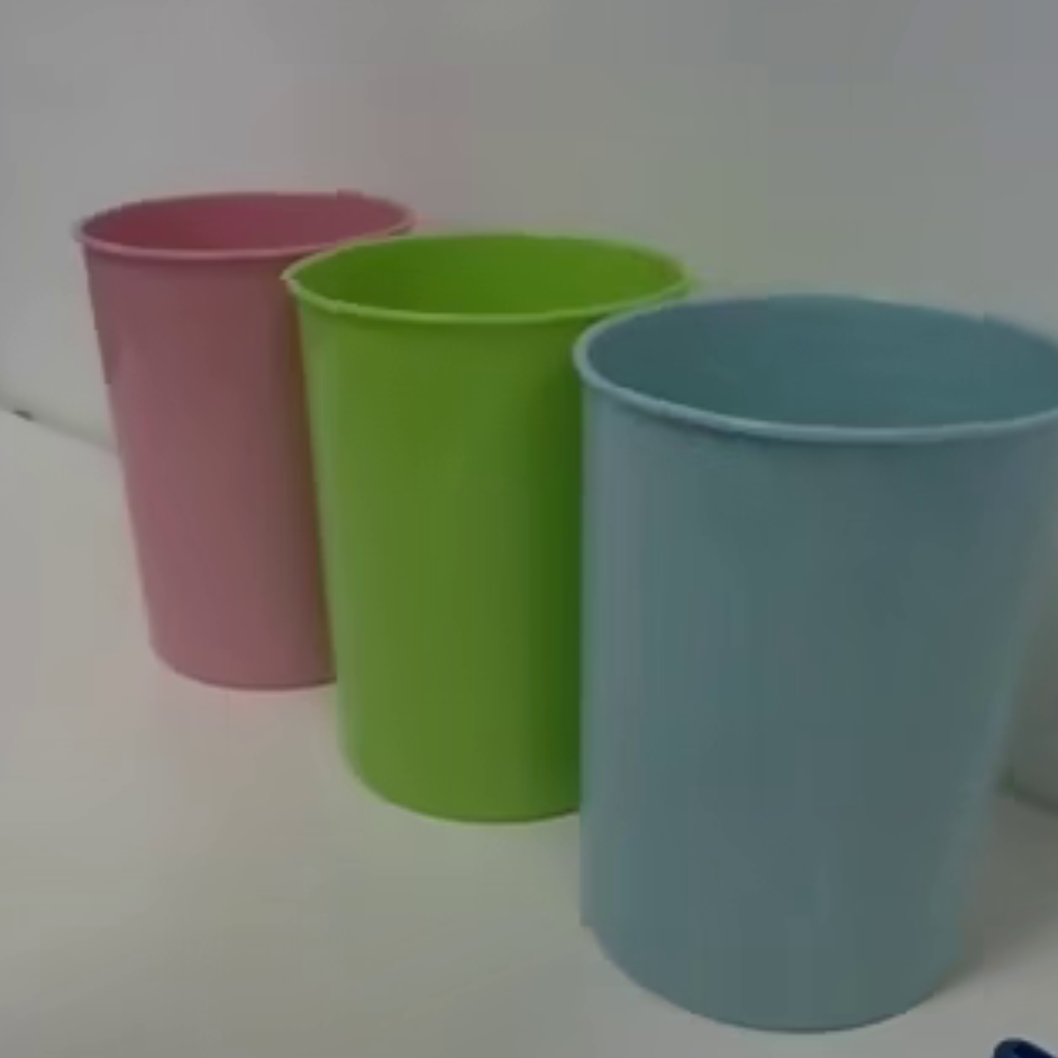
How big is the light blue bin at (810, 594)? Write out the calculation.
True span: about 26.5 cm
Edges: (833, 298), (833, 1025)
Span in pixels = 1025 - 298 = 727 px
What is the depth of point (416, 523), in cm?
51.4
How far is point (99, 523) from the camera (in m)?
0.89
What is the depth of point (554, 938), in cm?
51.3
